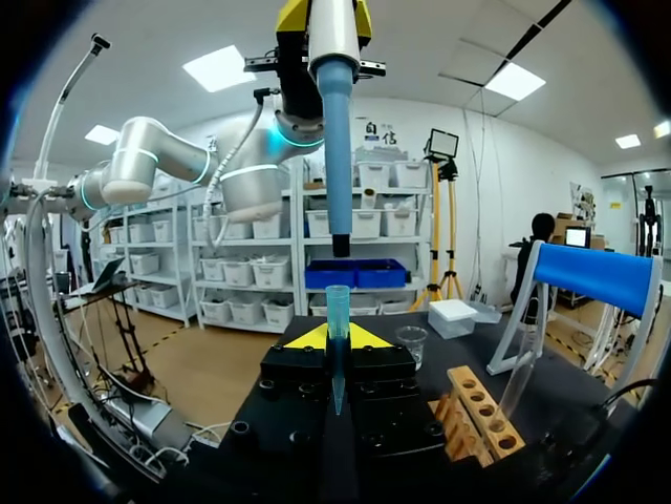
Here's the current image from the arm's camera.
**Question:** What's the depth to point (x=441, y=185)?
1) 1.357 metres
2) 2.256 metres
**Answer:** 2

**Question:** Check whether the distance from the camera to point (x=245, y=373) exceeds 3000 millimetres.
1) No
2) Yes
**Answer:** 1

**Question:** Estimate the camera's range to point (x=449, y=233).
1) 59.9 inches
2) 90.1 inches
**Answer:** 2

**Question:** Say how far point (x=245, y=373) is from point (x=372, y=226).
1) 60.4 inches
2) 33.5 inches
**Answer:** 1

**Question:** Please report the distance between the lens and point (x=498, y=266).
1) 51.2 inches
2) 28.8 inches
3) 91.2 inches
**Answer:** 3

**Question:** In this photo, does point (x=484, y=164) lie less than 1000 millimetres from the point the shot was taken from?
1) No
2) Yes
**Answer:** 1

